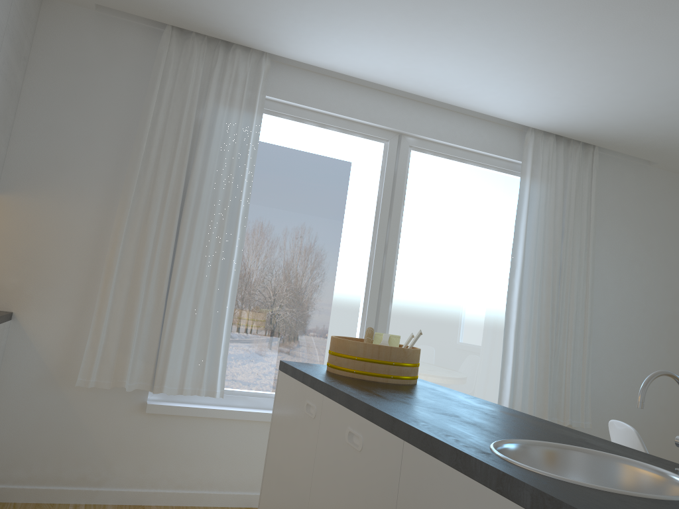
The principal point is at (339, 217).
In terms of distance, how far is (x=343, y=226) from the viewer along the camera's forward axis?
391 centimetres

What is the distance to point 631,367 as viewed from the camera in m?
4.53

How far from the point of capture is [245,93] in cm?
359

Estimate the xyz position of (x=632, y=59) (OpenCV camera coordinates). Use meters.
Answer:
(1.55, -0.83, 3.09)

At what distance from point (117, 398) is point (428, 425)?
92.9 inches

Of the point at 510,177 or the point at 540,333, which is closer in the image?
the point at 540,333

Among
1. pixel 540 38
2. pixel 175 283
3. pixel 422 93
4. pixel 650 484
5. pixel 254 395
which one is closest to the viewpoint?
pixel 650 484

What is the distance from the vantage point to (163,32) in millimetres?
3460

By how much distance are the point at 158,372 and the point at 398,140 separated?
2182mm

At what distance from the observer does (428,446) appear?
131 centimetres

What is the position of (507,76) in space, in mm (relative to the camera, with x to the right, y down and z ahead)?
(1004, -843, 3507)

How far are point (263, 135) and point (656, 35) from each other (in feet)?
7.40

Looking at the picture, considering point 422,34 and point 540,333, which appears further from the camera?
point 540,333

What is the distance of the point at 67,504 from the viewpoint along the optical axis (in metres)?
3.09

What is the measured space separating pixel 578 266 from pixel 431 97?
5.51 feet

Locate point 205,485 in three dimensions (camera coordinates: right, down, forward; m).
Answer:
(-0.76, 1.53, 3.36)

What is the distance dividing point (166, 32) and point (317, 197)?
1361 mm

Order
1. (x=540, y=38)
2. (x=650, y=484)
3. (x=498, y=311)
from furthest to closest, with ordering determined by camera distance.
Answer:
(x=498, y=311)
(x=540, y=38)
(x=650, y=484)

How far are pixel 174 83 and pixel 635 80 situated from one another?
8.72 ft

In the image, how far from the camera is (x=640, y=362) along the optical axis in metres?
4.56

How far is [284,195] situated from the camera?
12.4ft

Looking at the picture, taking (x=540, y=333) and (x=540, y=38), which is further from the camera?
(x=540, y=333)

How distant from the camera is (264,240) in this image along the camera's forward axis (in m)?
3.71
